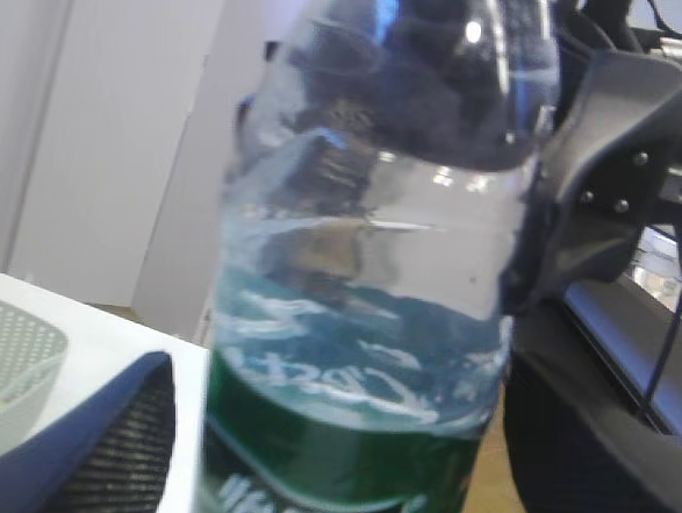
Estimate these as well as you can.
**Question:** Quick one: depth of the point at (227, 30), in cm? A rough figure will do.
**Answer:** I'd estimate 179 cm.

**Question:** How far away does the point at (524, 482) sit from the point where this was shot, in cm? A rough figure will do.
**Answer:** Looks like 11 cm.

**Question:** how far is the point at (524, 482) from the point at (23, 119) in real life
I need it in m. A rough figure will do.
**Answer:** They're about 1.84 m apart.

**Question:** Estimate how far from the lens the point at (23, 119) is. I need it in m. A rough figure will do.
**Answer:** Approximately 1.63 m.

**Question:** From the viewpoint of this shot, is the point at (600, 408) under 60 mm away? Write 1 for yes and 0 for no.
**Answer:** 0

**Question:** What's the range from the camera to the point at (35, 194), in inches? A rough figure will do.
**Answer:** Somewhere near 68 in.

